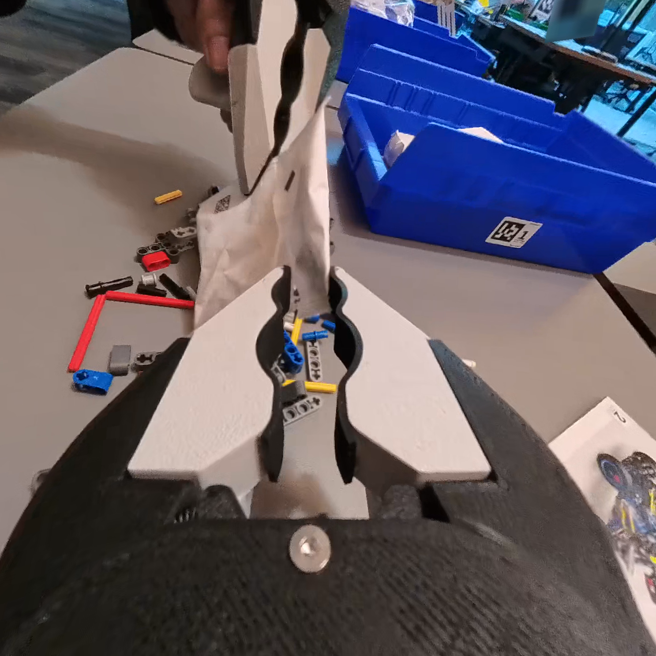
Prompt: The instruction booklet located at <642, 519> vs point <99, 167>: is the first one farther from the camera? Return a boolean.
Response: false

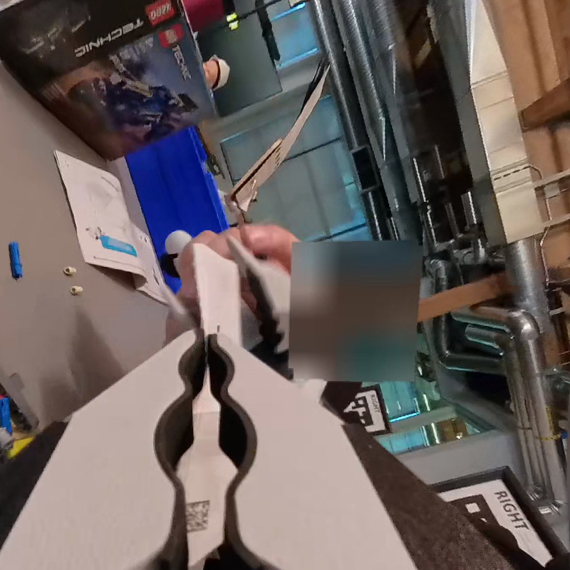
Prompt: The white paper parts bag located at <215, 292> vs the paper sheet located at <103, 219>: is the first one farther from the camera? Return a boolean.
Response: false

